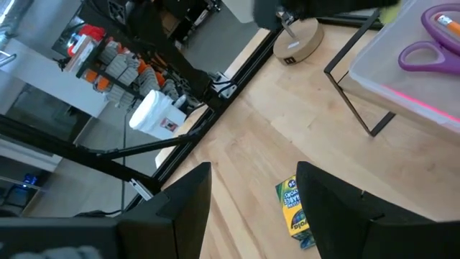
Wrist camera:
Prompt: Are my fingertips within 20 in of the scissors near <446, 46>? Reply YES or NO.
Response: YES

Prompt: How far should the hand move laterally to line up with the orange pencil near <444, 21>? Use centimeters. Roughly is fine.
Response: Roughly 21 cm to the right for the orange pencil near <444, 21>.

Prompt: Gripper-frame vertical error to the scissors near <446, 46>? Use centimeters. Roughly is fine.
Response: The up/down move of the end effector in its own frame that lines it up with the scissors near <446, 46> is 5 cm up.

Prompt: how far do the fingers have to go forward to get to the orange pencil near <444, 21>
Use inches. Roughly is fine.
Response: 7 in along the approach axis.

